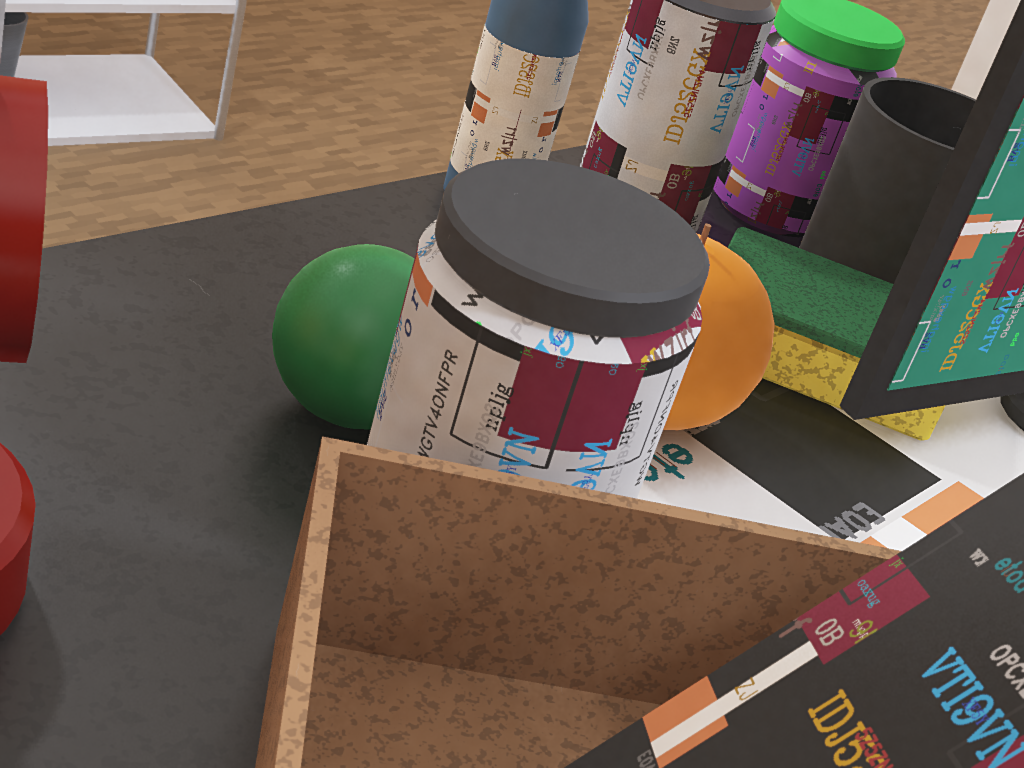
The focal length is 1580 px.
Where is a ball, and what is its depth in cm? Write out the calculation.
Position in the image: (341, 330)
Edges: (312, 412), (355, 245)
Size in the image = sqrt((355 - 312)^2 + (412 - 245)^2) = 172 px
Actual size: about 6.1 cm
Depth = focal length * actual size / size in the image = 1580 * 6.1 / 172 = 56.0 cm
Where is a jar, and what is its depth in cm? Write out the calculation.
Position in the image: (544, 327)
Edges: (407, 289), (688, 360)
Size in the image = sqrt((688 - 407)^2 + (360 - 289)^2) = 290 px
Actual size: about 8.5 cm
Depth = focal length * actual size / size in the image = 1580 * 8.5 / 290 = 46.3 cm
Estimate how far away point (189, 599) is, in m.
0.48
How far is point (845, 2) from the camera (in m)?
0.80
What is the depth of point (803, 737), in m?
0.33
